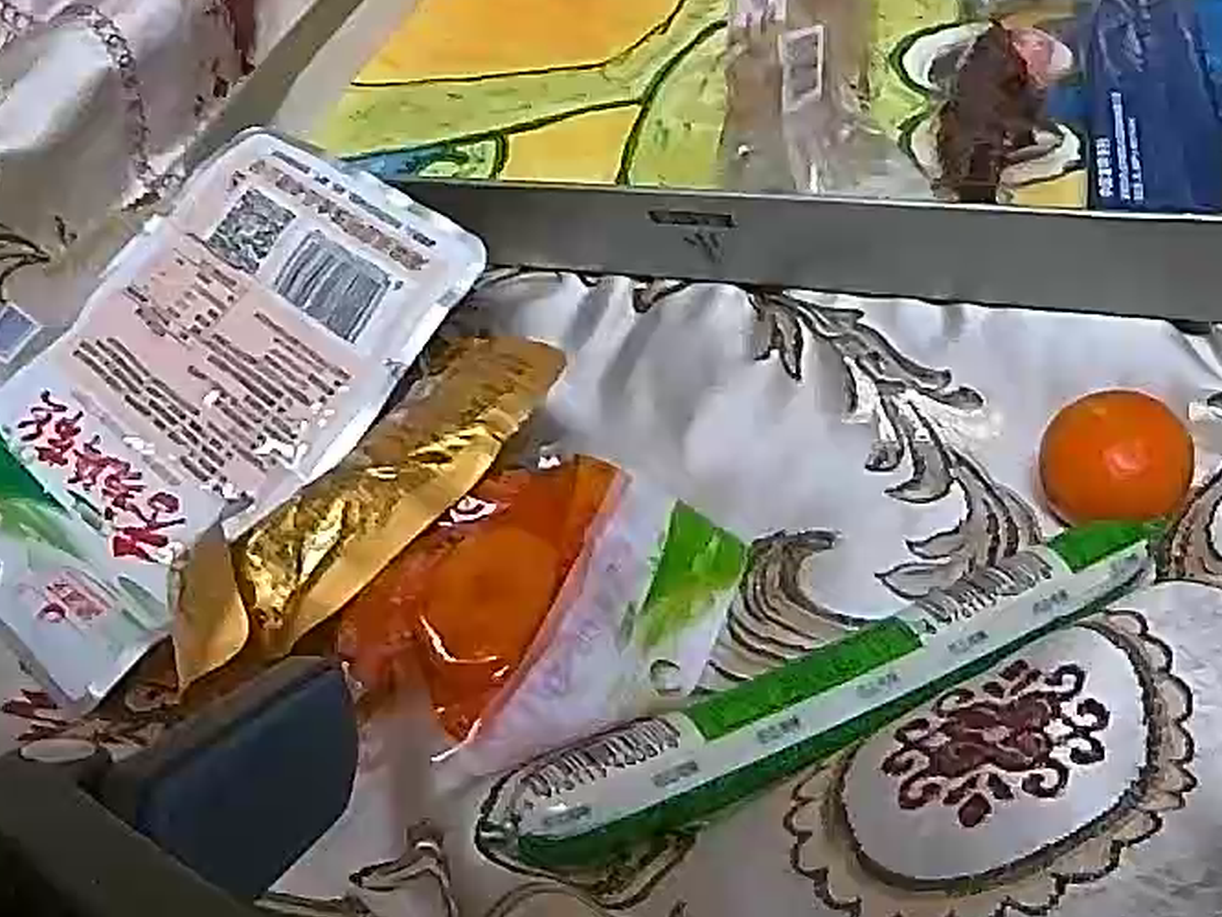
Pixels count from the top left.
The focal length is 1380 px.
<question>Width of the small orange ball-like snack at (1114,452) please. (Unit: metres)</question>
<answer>0.033 m</answer>
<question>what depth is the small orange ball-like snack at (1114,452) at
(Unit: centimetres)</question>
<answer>28.4 cm</answer>
